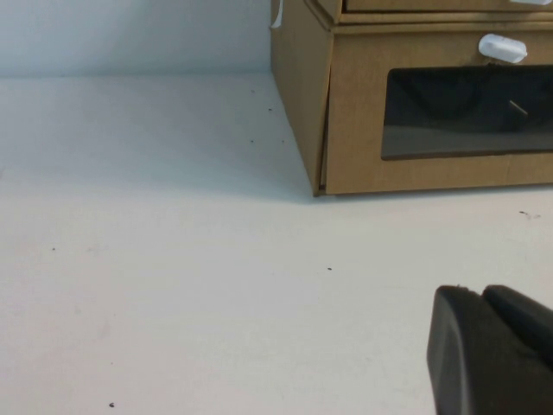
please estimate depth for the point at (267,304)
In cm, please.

37.2 centimetres

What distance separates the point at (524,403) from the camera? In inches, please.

2.9 inches

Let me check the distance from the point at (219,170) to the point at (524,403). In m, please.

0.463 metres

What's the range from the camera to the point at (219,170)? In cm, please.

52.3 centimetres

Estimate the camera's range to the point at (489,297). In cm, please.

11.0 centimetres

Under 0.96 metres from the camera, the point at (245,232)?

Yes

